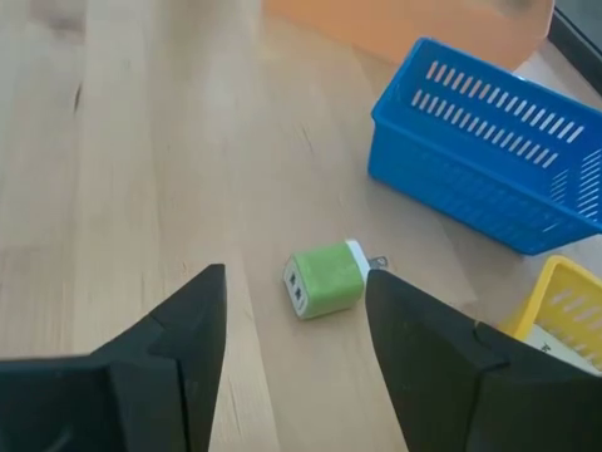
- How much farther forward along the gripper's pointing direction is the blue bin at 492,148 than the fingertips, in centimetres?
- That'd be 23.2 cm.
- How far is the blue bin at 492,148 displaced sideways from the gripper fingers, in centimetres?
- Roughly 16.8 cm to the right for the blue bin at 492,148.
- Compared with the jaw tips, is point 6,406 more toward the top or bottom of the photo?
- Point 6,406 is nearer the bottom of the photo than the jaw tips.
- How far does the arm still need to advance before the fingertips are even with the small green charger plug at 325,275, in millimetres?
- Approximately 94 mm.
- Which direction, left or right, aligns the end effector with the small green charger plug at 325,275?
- Pretty sure it's right.
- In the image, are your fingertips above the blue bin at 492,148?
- No.
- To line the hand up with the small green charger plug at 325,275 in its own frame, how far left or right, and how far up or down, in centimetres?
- To center the small green charger plug at 325,275 on the tool axis, the gripper moves 1.8 cm to the right and 4.3 cm down.
